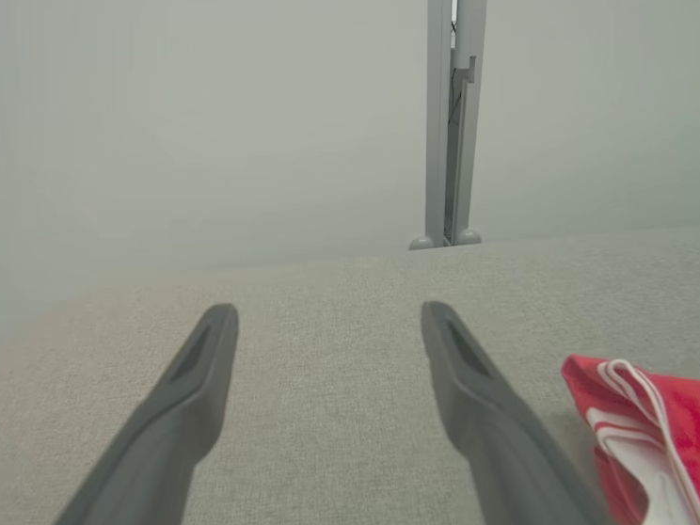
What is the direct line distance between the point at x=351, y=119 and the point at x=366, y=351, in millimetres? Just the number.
442

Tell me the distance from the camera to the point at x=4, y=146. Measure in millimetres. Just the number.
675

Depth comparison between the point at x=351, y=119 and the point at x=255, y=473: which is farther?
point at x=351, y=119

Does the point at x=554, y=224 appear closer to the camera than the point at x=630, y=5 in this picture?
no

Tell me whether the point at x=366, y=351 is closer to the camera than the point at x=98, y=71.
yes

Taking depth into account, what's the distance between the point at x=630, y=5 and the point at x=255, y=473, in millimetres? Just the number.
724

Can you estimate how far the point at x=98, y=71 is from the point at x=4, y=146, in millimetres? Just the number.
201

